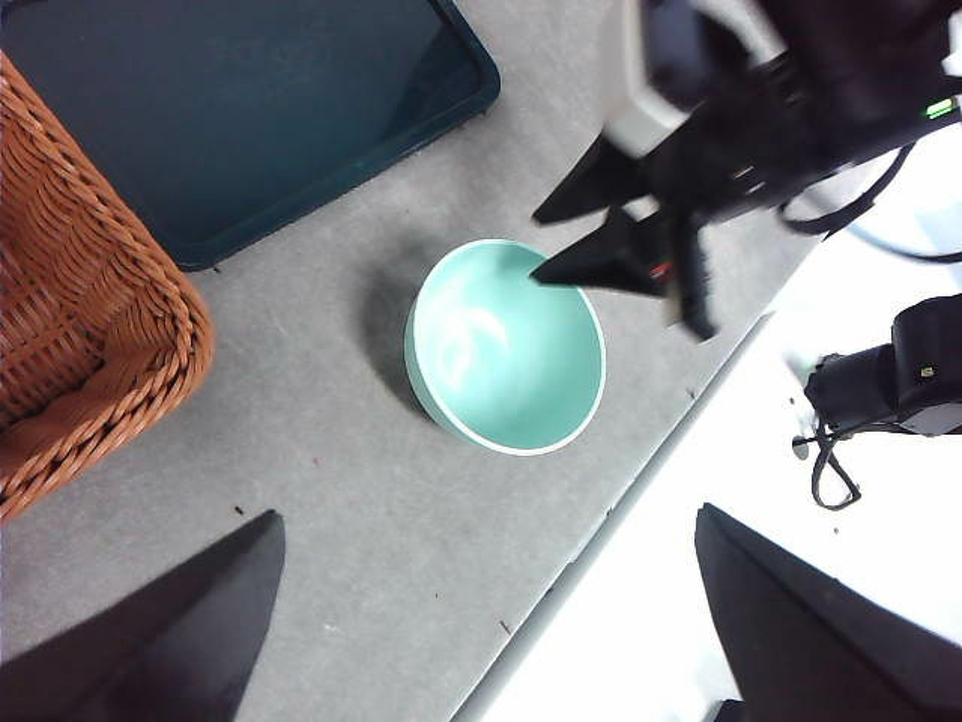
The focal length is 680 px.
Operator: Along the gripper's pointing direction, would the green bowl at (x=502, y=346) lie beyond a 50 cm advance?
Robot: nope
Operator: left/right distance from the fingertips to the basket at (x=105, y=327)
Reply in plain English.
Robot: Roughly 17.1 cm to the left.
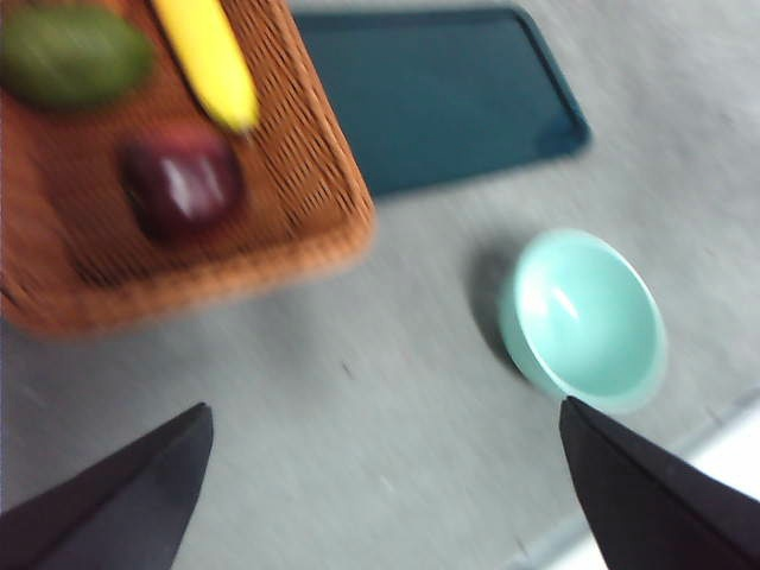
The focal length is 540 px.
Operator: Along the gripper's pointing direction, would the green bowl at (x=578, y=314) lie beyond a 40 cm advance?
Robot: nope
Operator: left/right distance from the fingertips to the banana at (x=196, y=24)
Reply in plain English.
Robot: Roughly 11.9 cm to the left.
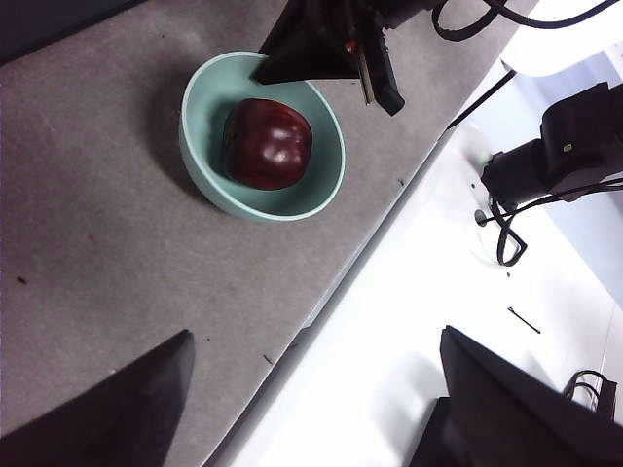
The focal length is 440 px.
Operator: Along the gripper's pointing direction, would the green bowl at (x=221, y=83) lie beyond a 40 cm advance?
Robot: nope
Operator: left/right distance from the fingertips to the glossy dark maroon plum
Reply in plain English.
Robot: Roughly 3.5 cm to the left.
